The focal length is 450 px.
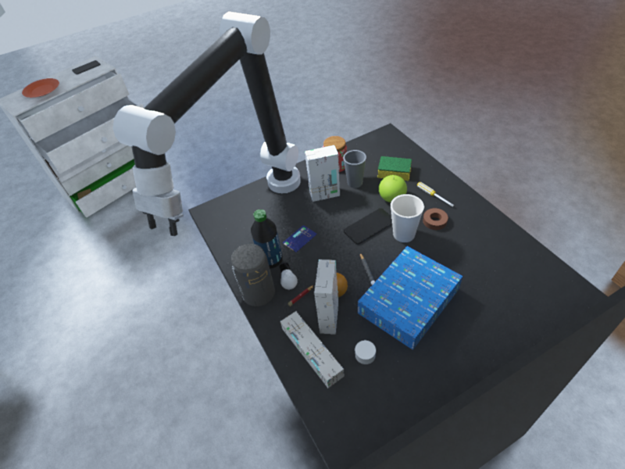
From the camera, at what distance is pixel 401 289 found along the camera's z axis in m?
1.053

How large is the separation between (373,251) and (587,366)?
4.205 ft

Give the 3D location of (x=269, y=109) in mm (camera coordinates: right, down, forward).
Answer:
(-110, -325, 1157)

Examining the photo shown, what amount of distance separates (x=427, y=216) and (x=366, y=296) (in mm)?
341

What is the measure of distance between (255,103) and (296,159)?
247 mm

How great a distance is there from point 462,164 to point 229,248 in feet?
6.375

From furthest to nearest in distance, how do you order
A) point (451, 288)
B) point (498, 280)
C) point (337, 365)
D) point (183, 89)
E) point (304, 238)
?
1. point (304, 238)
2. point (498, 280)
3. point (451, 288)
4. point (337, 365)
5. point (183, 89)

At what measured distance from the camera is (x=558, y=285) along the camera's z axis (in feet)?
3.567

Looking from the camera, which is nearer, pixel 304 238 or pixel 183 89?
pixel 183 89

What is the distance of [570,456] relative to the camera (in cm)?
164.5

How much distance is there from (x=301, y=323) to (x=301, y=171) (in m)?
0.580

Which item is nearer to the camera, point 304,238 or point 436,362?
point 436,362

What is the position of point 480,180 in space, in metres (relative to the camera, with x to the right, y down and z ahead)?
(0.991, -0.321, 2.638)

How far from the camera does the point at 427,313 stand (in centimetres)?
100.6

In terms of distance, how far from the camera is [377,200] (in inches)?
52.35

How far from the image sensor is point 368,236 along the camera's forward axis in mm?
1230

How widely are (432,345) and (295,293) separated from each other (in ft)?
1.157

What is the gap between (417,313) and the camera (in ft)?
3.303

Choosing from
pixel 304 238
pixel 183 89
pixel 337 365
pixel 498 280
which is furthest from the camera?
pixel 304 238

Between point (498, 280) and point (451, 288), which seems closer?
point (451, 288)

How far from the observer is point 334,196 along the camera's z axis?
135.3cm

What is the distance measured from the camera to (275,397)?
1879 millimetres

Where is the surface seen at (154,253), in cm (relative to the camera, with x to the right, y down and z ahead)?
(-87.5, 10.6, 246.6)
